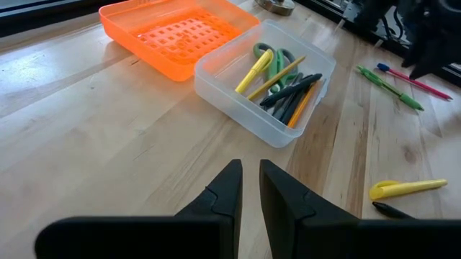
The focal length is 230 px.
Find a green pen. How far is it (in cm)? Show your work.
Pixel: (370, 75)
Edges: (357, 66), (423, 110)
Size in the image = sqrt((423 - 357)**2 + (110 - 66)**2) = 79 px
Actual size ~ 14.3 cm
Depth = focal length * actual size / size in the image = 230 * 14.3 / 79 = 41.6 cm
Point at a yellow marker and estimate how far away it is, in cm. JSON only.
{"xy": [386, 189], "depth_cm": 25.3}
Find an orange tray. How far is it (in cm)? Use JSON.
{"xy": [170, 31], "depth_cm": 33.4}
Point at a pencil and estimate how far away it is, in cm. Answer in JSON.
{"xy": [295, 118], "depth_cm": 27.7}
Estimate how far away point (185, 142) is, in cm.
22.5
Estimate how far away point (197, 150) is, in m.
0.223
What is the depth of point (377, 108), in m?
0.388
